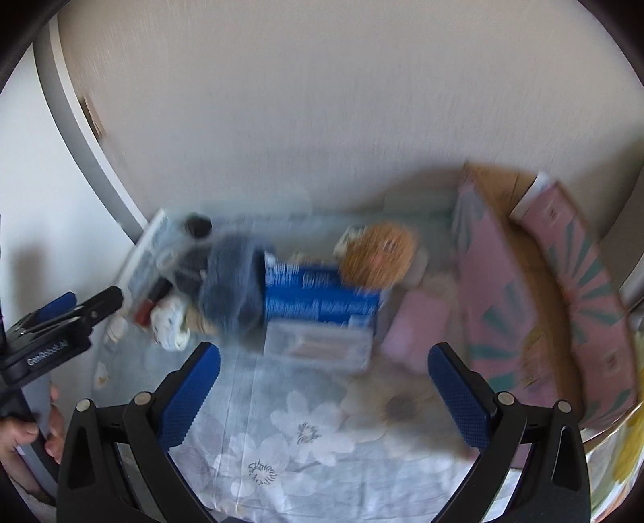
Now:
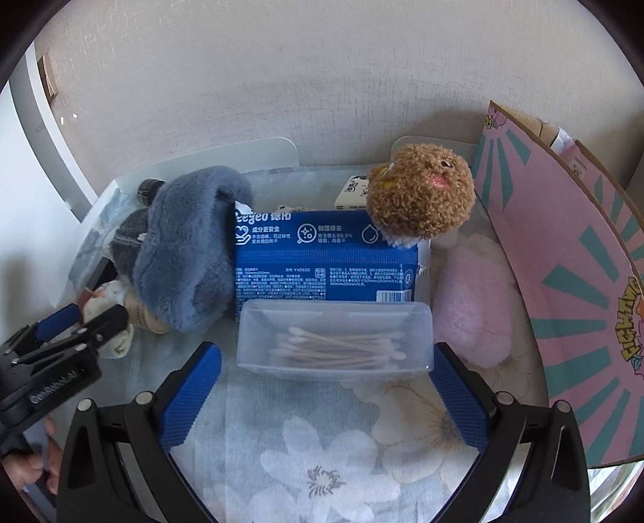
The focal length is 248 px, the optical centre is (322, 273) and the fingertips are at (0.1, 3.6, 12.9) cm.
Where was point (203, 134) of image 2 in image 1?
[234, 182]
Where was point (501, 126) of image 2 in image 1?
[470, 184]
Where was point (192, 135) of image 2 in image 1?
[225, 182]
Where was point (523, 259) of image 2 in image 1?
[472, 297]
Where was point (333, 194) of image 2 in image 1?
[334, 240]
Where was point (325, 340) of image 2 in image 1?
[314, 345]
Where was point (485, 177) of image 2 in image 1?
[458, 223]
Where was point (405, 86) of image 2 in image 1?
[394, 150]
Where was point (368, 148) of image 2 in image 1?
[365, 198]
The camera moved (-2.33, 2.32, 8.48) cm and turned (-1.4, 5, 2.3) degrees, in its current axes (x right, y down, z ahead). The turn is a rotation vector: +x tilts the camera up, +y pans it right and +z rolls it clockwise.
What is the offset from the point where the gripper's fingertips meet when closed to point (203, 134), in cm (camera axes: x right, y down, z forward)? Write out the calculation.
Same point in image 1: (234, 182)
Lens distortion: too large to triangulate
Depth ≈ 22.1 cm
Right of the camera ≈ -13.2 cm
Down from the camera ≈ -15.5 cm
From the fingertips = (right, down, depth) - fingertips = (-13.2, -15.5, 22.1) - (0.1, 3.6, 12.9) = (-13.3, -19.1, 9.2) cm
Between the fingers? no
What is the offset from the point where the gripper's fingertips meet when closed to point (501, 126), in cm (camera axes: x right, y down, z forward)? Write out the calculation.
Same point in image 1: (470, 184)
Lens distortion: too large to triangulate
Depth ≈ 15.1 cm
Right of the camera ≈ 16.4 cm
Down from the camera ≈ -13.6 cm
From the fingertips = (right, down, depth) - fingertips = (16.4, -13.6, 15.1) - (0.1, 3.6, 12.9) = (16.3, -17.2, 2.2) cm
Between the fingers? no
